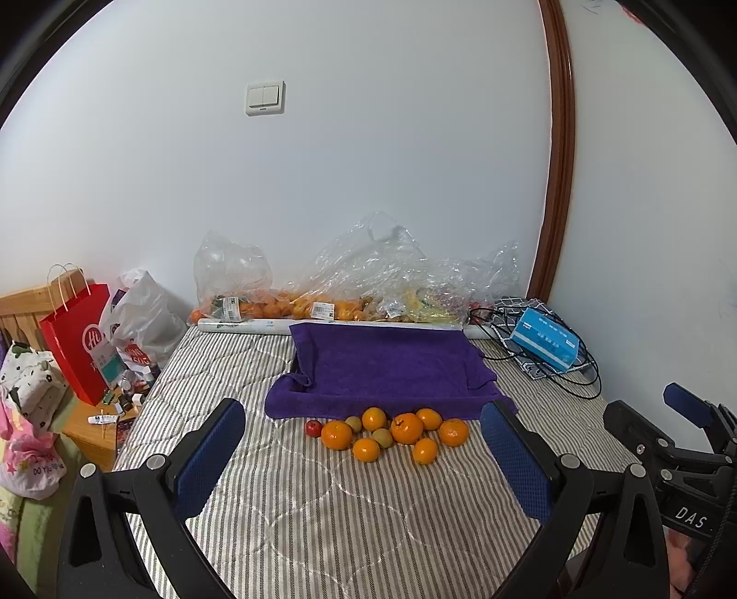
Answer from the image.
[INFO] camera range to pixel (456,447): 360 millimeters
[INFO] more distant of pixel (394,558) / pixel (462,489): Pixel (462,489)
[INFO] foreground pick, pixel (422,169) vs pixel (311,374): Pixel (311,374)
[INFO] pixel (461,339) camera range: 558 millimeters
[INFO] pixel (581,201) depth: 560 millimeters
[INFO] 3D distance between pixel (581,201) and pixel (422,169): 463 millimeters
